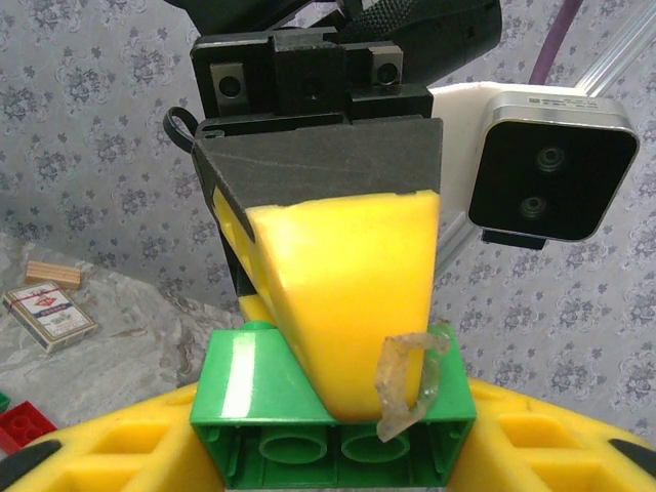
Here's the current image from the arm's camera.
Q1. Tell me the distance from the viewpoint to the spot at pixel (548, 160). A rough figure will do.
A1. The estimated depth of the spot at pixel (548, 160) from the camera is 0.12 meters.

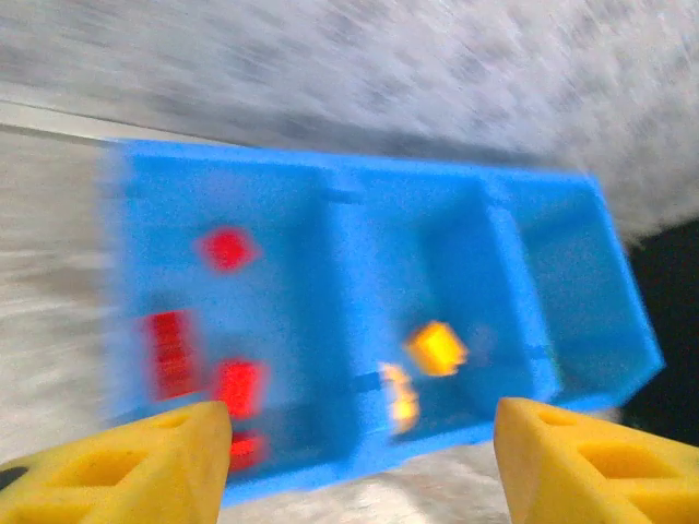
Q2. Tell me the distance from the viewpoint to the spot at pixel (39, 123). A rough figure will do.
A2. The estimated depth of the spot at pixel (39, 123) from the camera is 0.36 meters.

